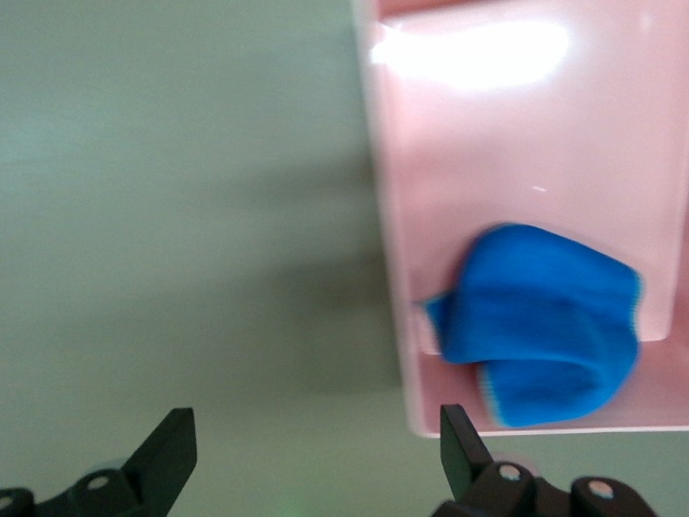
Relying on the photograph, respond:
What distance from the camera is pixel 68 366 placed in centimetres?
47.5

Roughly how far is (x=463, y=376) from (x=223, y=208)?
26.5 cm

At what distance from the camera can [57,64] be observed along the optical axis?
1.167 feet

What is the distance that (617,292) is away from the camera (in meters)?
0.344

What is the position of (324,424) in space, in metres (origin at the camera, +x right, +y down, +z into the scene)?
(-0.025, 0.182, 0.459)

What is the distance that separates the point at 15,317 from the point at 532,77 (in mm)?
568

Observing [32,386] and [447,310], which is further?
[32,386]

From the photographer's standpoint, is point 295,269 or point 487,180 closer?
point 487,180

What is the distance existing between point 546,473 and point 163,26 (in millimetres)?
569

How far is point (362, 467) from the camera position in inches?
18.66

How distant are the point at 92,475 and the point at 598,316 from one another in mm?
359

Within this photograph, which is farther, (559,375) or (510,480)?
(559,375)

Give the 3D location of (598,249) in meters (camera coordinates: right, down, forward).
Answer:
(0.216, -0.009, 0.355)

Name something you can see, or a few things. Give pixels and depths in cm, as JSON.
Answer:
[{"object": "pink bin", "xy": [516, 162], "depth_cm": 33.8}, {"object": "cloth", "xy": [538, 335], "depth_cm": 30.6}]

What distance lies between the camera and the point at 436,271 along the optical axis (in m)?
0.376

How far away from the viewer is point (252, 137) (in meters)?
0.358

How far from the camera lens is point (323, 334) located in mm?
418

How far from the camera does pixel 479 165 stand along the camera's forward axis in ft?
1.120
